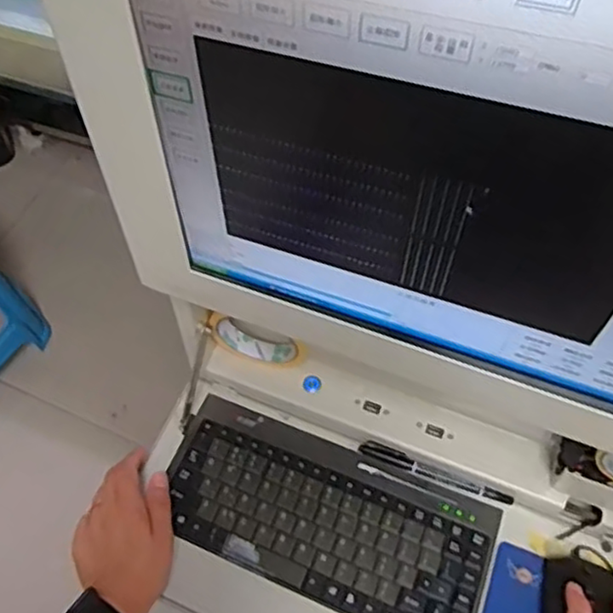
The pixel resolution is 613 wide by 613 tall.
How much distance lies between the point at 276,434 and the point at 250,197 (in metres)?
0.33

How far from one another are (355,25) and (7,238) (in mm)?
1875

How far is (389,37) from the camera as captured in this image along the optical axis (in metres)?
0.26

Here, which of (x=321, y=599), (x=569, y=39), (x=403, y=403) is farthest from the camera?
(x=403, y=403)

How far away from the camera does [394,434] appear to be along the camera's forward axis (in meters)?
0.65

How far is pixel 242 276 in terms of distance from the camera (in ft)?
1.47

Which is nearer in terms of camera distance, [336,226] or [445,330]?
[336,226]

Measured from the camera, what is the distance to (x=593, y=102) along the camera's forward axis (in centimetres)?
25.4

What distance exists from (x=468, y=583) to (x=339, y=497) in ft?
0.42

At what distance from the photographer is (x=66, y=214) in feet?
6.36

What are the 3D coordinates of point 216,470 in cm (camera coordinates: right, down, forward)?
(-8.6, 15.6, 63.9)

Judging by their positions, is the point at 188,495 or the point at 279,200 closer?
the point at 279,200

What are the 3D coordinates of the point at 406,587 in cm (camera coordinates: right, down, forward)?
(8.5, 24.1, 59.0)

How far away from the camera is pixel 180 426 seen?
65.6cm

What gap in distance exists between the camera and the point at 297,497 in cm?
62.8

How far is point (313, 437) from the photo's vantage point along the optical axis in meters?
0.66

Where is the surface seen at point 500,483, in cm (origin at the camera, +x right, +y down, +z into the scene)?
(17.3, 16.0, 62.8)

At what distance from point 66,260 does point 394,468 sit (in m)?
1.45

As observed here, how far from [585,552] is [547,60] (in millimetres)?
491

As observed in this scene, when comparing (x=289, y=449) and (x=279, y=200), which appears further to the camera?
(x=289, y=449)

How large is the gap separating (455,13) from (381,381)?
443mm

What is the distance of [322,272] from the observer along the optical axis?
1.395ft

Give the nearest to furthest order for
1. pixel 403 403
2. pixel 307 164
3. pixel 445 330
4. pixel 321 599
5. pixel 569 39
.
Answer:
1. pixel 569 39
2. pixel 307 164
3. pixel 445 330
4. pixel 321 599
5. pixel 403 403
